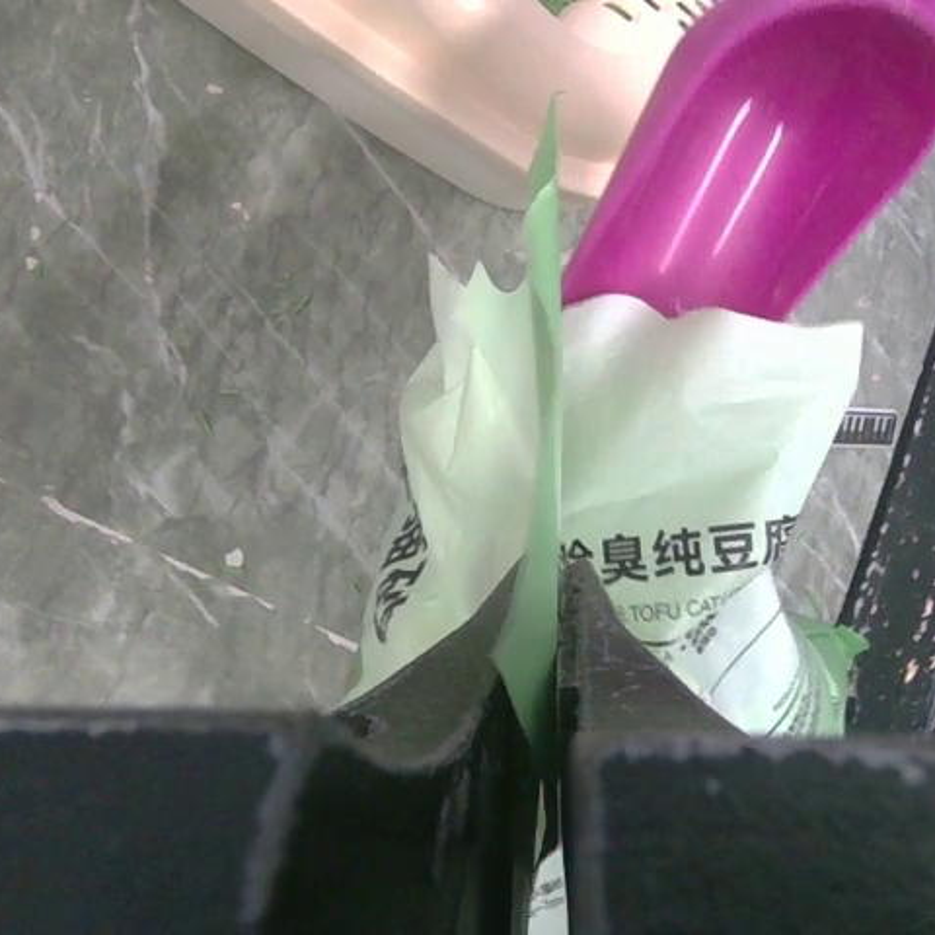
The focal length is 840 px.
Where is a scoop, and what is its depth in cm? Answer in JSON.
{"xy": [803, 96], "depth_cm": 17.8}
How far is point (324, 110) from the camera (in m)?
0.33
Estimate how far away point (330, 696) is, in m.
0.31
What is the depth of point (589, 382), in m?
0.20
